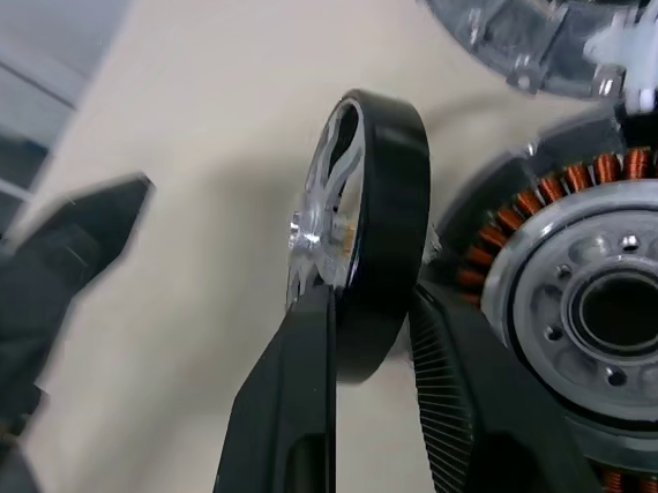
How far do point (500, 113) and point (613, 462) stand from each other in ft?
0.363

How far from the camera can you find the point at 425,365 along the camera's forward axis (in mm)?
80

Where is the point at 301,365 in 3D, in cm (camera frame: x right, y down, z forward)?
(-0.4, 1.7, 6.7)

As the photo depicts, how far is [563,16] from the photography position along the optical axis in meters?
0.098

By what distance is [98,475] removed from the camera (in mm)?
227

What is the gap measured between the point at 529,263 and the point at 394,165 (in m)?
0.045

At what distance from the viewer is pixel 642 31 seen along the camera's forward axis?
92 millimetres

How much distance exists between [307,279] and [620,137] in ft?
0.287

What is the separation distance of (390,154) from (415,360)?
1.59 inches

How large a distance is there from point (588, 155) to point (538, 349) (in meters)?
0.050

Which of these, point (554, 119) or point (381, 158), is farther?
point (554, 119)

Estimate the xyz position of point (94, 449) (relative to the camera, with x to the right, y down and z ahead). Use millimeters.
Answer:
(-125, 108, 237)

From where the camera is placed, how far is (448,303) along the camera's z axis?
0.082 m

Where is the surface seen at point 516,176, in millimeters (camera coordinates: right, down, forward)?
(49, -18, 119)

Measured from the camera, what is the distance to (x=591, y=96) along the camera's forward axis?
4.11 inches

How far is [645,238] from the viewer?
0.315 ft

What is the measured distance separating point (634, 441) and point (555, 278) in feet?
0.115

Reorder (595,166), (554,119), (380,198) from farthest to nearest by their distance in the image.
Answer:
(554,119) > (595,166) > (380,198)

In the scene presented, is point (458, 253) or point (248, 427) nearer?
point (248, 427)

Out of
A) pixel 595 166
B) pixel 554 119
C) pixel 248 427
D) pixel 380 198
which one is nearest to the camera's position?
pixel 248 427

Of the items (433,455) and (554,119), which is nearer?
(433,455)

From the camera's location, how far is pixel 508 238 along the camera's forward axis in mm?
117

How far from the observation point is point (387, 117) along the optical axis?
9.8 cm
